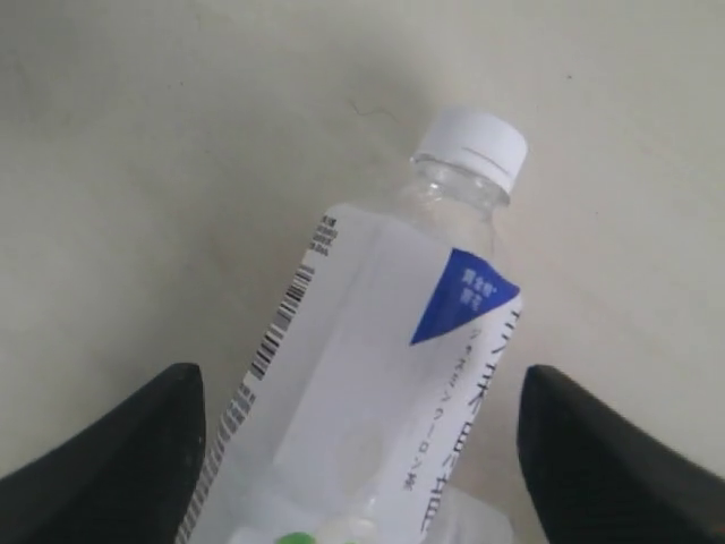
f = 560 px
The along-axis distance from the fingertips to the bottle located at 346,424 works out to 1 centimeter.
